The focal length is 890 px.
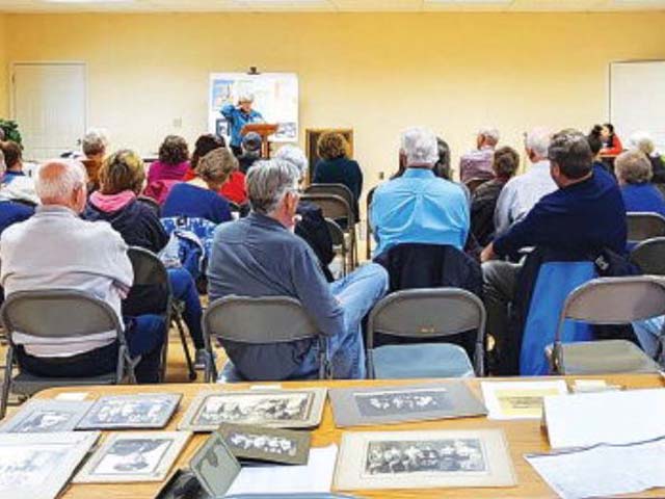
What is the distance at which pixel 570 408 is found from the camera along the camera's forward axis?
5.89 feet

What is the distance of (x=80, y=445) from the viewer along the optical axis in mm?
1773

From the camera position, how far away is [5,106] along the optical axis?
11570 mm

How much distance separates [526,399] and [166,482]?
851mm

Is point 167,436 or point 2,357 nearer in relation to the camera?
point 167,436

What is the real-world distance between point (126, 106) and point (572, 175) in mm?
8670

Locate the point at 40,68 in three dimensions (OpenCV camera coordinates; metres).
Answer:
(-3.74, -2.32, 11.44)

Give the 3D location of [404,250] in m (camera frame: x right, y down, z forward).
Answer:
(0.30, 0.00, 3.70)

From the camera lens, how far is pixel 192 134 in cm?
1139

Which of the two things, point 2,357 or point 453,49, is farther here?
point 453,49

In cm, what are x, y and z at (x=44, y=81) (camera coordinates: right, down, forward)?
(-370, -215, 1148)

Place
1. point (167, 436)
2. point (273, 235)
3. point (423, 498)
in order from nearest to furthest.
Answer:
point (423, 498)
point (167, 436)
point (273, 235)

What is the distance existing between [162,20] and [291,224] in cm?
859

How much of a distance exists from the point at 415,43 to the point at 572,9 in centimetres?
192

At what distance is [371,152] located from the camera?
1134 centimetres

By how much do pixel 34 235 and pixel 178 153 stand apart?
8.88ft

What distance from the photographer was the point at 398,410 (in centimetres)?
194

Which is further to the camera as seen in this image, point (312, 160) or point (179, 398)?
point (312, 160)

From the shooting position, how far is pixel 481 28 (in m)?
11.1

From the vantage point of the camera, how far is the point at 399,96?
11.2m

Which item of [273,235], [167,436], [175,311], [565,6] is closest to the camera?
[167,436]

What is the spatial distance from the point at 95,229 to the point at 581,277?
191 cm

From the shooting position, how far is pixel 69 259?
3.28 meters
